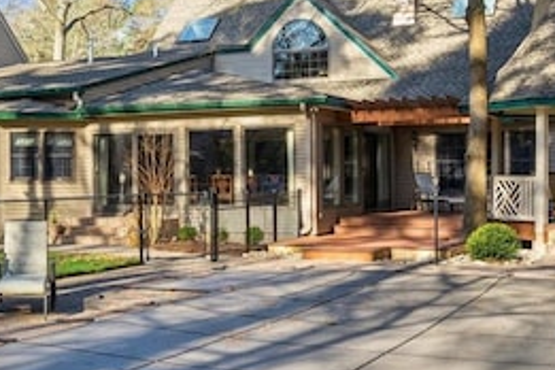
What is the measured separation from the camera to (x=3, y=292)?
968cm

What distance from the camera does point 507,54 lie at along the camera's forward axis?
2249 centimetres

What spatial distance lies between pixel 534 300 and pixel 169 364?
18.4ft

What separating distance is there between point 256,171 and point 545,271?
24.5 ft

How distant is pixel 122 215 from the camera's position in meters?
20.2

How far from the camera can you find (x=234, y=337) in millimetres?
8801

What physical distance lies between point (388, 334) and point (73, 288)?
4.93 m

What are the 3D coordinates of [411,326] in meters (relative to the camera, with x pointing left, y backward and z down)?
(-1.40, -9.56, 1.50)

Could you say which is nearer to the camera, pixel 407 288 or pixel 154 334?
pixel 154 334

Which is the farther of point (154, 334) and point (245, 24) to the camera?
point (245, 24)

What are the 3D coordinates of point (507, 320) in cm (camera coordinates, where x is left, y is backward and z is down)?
(-248, -999, 148)

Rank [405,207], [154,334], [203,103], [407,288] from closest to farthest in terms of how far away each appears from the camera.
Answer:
1. [154,334]
2. [407,288]
3. [203,103]
4. [405,207]

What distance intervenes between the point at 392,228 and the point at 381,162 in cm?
410

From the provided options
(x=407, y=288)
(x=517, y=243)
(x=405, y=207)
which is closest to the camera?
(x=407, y=288)

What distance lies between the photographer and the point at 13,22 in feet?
150

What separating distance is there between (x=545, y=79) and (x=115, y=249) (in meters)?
8.94

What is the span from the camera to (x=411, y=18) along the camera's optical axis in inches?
972

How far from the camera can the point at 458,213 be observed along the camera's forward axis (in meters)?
22.5

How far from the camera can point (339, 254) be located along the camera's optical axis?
1646 cm

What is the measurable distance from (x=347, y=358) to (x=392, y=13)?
18.5 metres

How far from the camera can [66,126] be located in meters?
21.0

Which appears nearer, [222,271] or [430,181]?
[222,271]

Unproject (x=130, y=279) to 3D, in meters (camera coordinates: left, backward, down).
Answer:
(2.20, -12.96, 1.41)
